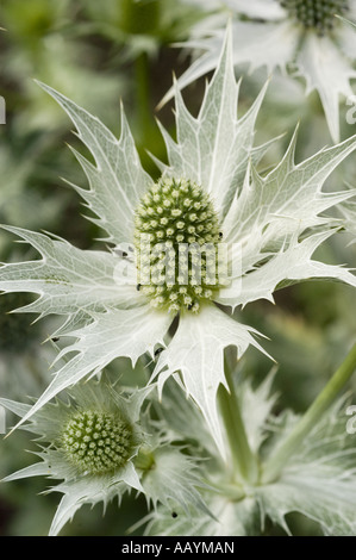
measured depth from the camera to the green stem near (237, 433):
26.1 centimetres
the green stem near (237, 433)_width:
0.5 centimetres
